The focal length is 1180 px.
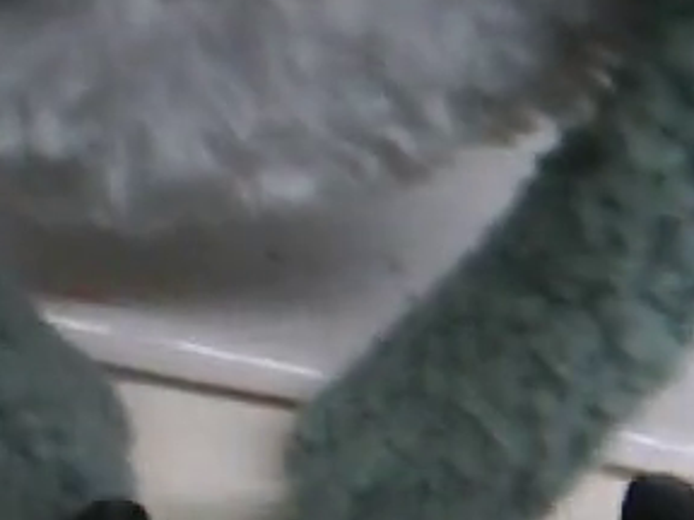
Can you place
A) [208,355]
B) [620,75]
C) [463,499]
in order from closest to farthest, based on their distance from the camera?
[620,75]
[463,499]
[208,355]

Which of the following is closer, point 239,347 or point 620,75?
point 620,75

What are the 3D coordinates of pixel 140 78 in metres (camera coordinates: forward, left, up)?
(0.108, 0.019, 0.016)

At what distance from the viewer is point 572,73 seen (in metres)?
0.110

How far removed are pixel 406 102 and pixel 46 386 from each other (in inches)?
1.75

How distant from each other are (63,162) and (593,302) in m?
0.052

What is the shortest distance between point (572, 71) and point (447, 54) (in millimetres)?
12

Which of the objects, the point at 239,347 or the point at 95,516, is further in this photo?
the point at 239,347

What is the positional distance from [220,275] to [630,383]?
3.20 inches

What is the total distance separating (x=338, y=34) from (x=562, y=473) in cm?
5.1

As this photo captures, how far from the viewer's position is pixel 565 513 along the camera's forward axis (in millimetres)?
184

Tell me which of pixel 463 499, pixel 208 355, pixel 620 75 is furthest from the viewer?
pixel 208 355

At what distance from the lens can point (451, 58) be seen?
10.8 centimetres

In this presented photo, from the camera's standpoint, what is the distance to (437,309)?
128mm

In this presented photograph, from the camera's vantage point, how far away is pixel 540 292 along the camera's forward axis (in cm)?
11.5

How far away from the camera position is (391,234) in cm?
18.7

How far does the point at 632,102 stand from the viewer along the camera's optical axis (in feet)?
0.338

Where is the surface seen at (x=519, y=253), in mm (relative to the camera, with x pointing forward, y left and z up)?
(117, -17, 1)

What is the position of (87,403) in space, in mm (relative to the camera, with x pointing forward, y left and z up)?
(124, 27, -15)

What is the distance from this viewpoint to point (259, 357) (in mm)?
176

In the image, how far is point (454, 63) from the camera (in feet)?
0.355
